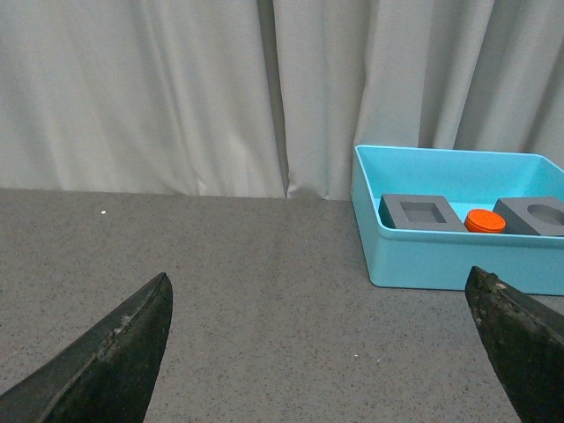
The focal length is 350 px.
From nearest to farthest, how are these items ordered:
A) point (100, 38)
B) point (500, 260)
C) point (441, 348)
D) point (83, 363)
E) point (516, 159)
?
point (83, 363), point (441, 348), point (500, 260), point (100, 38), point (516, 159)

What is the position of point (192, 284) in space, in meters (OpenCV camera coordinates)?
(-0.118, 0.089, 0.464)

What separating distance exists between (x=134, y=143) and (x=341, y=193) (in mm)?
376

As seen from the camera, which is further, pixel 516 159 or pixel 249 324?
pixel 516 159

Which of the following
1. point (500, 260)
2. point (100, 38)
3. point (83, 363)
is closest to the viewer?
point (83, 363)

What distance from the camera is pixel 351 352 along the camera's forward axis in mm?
383

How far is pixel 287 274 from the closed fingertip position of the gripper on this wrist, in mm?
387

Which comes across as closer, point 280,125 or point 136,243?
point 136,243

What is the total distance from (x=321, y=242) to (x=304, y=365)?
0.214 metres

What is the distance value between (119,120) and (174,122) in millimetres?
89

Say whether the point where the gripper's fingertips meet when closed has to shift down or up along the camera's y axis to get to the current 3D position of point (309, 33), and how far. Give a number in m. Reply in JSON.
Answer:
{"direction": "up", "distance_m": 0.273}

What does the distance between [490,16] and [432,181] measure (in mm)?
262

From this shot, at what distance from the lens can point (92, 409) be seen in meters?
0.064

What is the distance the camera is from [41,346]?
38.1cm

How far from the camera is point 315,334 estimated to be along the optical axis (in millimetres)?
403

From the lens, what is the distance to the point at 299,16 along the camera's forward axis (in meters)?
0.474

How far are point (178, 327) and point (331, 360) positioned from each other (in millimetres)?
178

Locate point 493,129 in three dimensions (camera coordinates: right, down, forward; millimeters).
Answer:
(360, -148, 592)

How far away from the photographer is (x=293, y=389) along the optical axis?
348mm

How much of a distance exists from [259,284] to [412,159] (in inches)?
13.70

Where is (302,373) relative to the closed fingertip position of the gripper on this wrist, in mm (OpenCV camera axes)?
(12, 143, 261)

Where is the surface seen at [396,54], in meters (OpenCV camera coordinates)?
(0.165, -0.235, 0.505)

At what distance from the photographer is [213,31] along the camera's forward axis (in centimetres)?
50.5

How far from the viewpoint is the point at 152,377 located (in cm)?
8.6

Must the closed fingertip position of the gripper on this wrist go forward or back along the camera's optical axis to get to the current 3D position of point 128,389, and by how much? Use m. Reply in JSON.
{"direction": "back", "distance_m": 0.027}

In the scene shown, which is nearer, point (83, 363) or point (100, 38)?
point (83, 363)

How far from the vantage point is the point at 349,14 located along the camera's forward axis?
497mm
